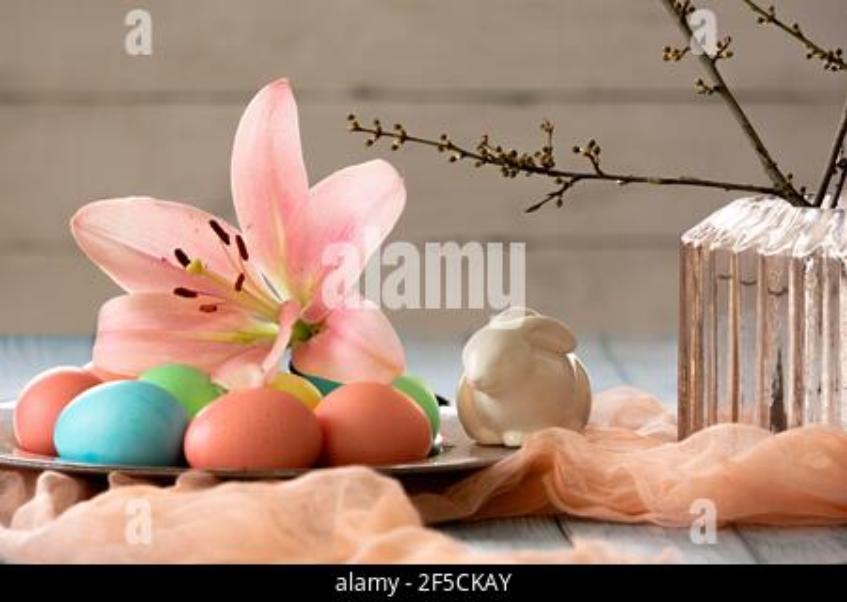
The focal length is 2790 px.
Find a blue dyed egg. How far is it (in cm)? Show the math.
Pixel: (123, 426)
Edge pixels: (55, 427), (187, 424)
Span in the image = √((187 − 55)² + (427 − 424)²) = 132 px
Physical span ≈ 5.5 cm
Distance = focal length × physical span ÷ span in the image = 2790 × 5.5 ÷ 132 = 116.2 cm
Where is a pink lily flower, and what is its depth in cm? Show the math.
Pixel: (249, 268)
Edge pixels: (102, 309), (392, 226)
Span in the image = √((392 − 102)² + (309 − 226)²) = 302 px
Physical span ≈ 13.4 cm
Distance = focal length × physical span ÷ span in the image = 2790 × 13.4 ÷ 302 = 123.8 cm
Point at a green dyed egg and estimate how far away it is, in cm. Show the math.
Pixel: (185, 386)
Edge pixels: (147, 371), (217, 397)
Span in the image = √((217 − 147)² + (397 − 371)²) = 75 px
Physical span ≈ 3.2 cm
Distance = focal length × physical span ÷ span in the image = 2790 × 3.2 ÷ 75 = 119.0 cm
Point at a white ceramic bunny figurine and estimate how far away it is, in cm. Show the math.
Pixel: (522, 379)
Edge pixels: (471, 437), (565, 326)
Span in the image = √((565 − 471)² + (437 − 326)²) = 145 px
Physical span ≈ 6.5 cm
Distance = focal length × physical span ÷ span in the image = 2790 × 6.5 ÷ 145 = 125.1 cm
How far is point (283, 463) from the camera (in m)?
1.141
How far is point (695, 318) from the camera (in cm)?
126.0
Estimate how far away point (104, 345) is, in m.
1.240
